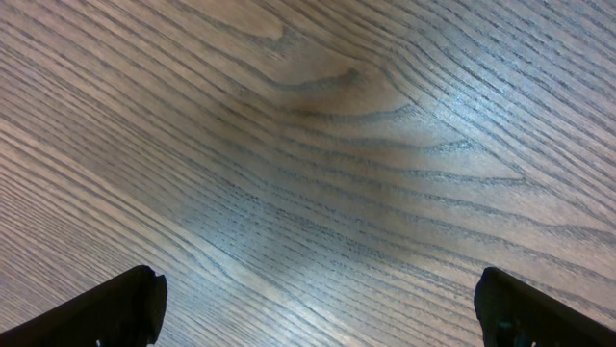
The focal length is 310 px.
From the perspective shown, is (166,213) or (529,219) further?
(166,213)

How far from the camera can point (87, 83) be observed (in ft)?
0.516

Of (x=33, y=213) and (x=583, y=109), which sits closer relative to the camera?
(x=583, y=109)

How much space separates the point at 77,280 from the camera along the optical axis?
198 millimetres

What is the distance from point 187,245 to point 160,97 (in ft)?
0.269

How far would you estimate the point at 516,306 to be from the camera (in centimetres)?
7.5

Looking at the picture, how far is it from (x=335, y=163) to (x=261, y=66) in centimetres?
5.7

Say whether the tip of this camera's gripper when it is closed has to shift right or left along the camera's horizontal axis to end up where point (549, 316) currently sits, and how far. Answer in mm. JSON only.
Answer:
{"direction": "right", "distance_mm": 52}

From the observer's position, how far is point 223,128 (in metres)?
0.154

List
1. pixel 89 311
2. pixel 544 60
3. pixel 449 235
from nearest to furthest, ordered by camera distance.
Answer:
pixel 89 311 → pixel 544 60 → pixel 449 235

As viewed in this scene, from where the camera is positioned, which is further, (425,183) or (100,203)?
(100,203)

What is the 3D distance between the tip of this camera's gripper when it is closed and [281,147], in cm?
7.6

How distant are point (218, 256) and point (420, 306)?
0.115 m

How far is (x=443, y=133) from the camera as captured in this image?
0.142 meters

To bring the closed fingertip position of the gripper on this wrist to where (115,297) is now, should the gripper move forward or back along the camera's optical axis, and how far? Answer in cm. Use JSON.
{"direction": "back", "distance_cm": 2.0}

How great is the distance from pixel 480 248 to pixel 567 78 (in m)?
0.084

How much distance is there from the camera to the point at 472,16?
0.127 meters

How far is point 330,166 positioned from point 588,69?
0.115 m

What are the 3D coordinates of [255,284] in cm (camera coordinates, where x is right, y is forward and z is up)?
(-3.1, 17.9, -6.4)

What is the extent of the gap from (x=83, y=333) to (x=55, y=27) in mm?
156

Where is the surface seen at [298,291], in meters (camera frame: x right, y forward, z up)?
(-0.006, 0.177, -0.066)

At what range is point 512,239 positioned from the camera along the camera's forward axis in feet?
0.500

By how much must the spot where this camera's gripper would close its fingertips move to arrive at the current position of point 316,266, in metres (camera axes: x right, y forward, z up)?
(0.005, 0.075, -0.017)

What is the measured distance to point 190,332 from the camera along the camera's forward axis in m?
0.197

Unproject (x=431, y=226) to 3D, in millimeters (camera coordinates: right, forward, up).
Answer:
(61, 156, -26)

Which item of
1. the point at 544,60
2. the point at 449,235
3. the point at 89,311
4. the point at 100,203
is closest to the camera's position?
the point at 89,311

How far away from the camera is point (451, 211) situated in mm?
152
